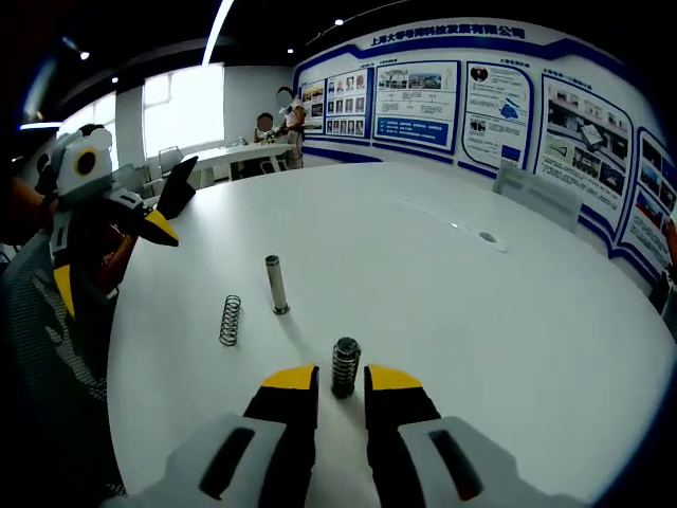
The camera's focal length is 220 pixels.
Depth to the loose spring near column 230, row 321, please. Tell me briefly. It's about 7.3 in away.
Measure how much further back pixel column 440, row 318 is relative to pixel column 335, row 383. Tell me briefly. Close to 2.8 in.
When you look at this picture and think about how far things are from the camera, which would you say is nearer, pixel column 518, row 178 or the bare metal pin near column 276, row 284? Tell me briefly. Should be the bare metal pin near column 276, row 284.
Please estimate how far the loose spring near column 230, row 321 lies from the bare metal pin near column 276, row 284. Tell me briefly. I'd say 2.5 in.
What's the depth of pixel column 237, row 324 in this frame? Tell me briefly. Estimated at 7.3 in.
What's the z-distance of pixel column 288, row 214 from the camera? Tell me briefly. About 15.9 in from the camera.
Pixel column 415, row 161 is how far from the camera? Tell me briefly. Roughly 90.2 in.
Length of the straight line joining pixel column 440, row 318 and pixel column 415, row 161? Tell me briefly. About 99.4 in.
